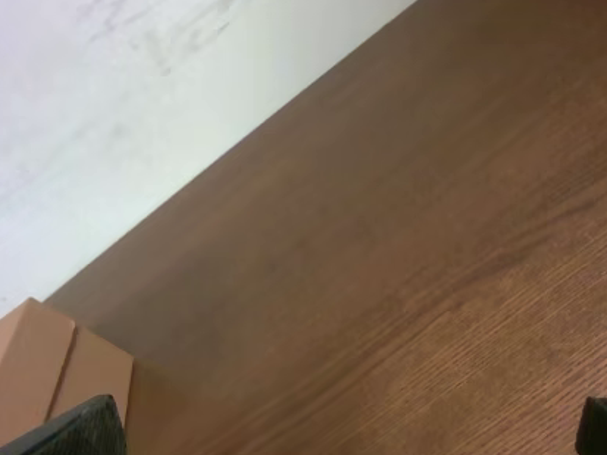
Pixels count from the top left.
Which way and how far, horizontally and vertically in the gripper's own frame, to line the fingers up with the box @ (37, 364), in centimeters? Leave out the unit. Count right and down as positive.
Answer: [-22.0, 14.0]
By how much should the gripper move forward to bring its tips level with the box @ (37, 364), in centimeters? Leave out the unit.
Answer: 18.9
